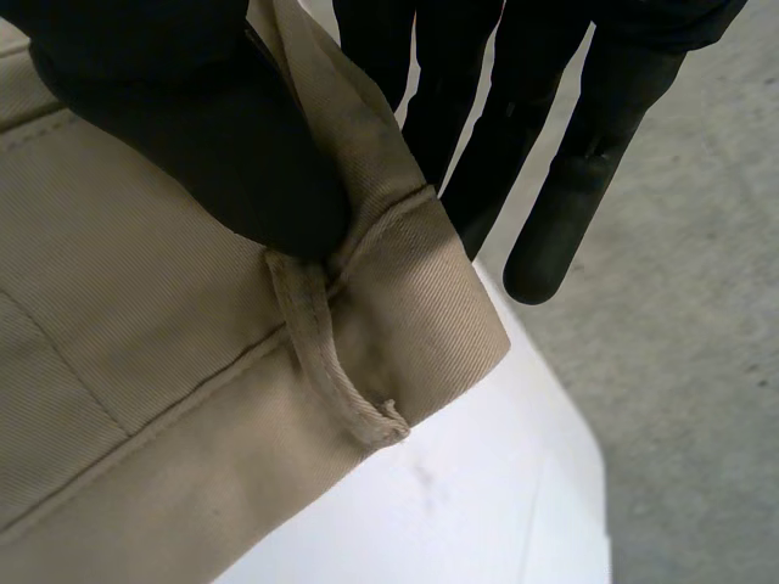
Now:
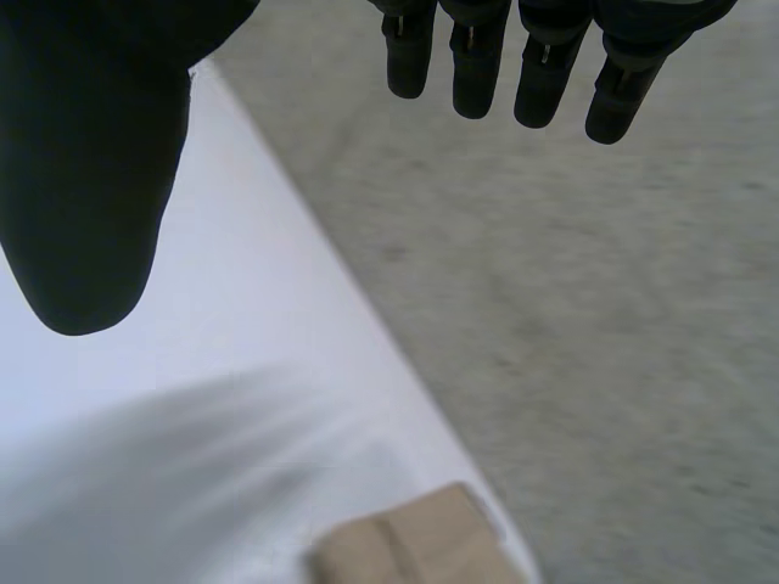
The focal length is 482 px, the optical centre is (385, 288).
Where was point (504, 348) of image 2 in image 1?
[580, 253]
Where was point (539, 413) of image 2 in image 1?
[611, 314]
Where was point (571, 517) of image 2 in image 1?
[633, 405]
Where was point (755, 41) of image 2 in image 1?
out of view
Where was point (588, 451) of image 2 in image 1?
[656, 349]
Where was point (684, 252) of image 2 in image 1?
out of view
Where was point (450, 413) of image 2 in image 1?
[523, 314]
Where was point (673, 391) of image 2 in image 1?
[751, 295]
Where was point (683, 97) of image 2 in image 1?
out of view
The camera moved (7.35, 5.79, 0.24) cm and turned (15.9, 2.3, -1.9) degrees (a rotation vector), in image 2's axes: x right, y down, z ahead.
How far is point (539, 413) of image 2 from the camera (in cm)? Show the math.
Match in image 1: (611, 314)
Lens distortion: small
Corrected for the turn = (611, 314) rotated by (-15.9, -2.3, 1.9) degrees = (597, 460)
Parallax in x = 597 - 539 = 58 px
Pixels from centre = 597 - 385 = 212 px
Depth = (focal length * move right - pixels from centre * move ahead) / parallax = (482 * 7.35 - 212 * 0.24) / 58 = (3542.7 - 50.88) / 58 = 3491.82 / 58 = 60.2 cm
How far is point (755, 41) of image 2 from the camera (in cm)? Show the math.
Match in image 1: out of view, so can't triangulate
Estimated depth ≈ 51.2 cm
